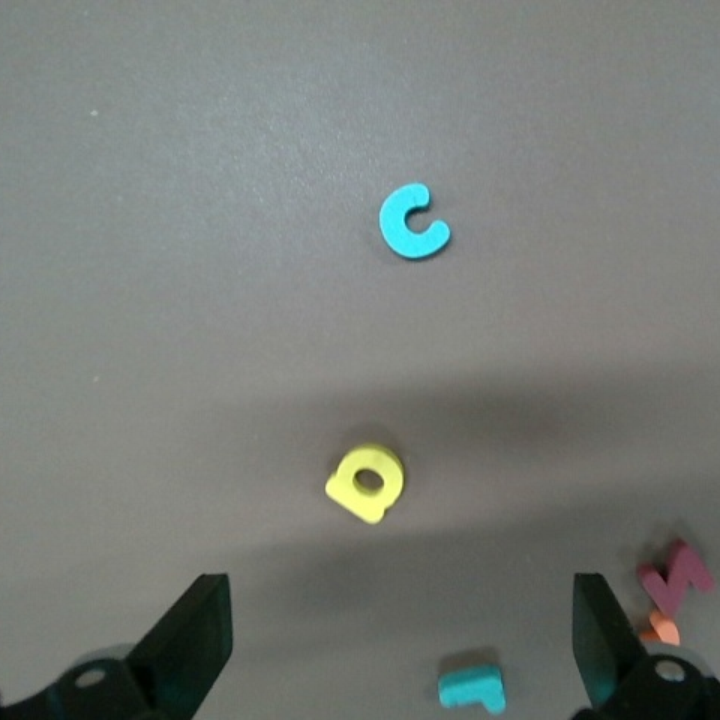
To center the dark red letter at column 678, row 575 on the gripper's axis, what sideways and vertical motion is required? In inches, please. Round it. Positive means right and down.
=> [4, 1]
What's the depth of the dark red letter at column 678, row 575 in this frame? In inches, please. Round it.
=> 9
